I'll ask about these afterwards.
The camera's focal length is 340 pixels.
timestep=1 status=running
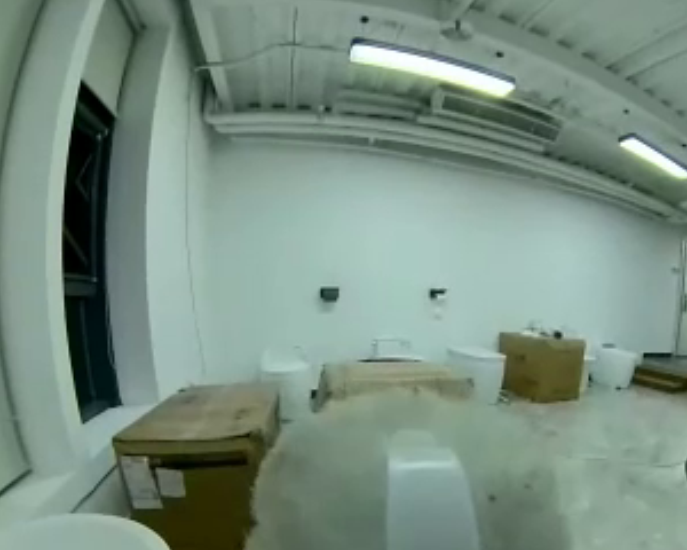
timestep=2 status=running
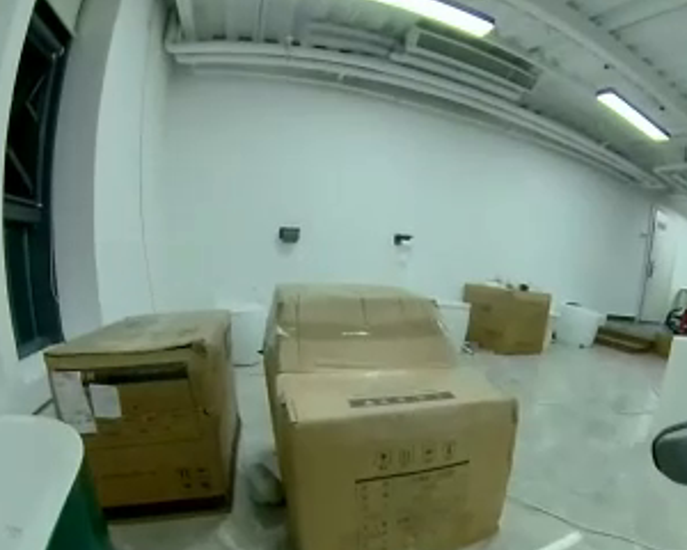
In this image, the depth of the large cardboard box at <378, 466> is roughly 0.62 m.
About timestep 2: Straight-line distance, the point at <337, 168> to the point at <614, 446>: 2.86 m.
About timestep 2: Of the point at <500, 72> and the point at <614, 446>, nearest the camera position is the point at <614, 446>.
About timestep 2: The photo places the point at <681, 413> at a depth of 1.10 m.
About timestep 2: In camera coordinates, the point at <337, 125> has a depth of 3.08 m.
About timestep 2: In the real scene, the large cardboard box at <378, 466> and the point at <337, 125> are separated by 2.97 m, point to point.
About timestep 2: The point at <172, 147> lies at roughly 2.75 m from the camera.
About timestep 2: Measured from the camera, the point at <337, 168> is 3.09 m away.
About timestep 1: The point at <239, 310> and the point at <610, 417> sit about 3.25 m from each other.
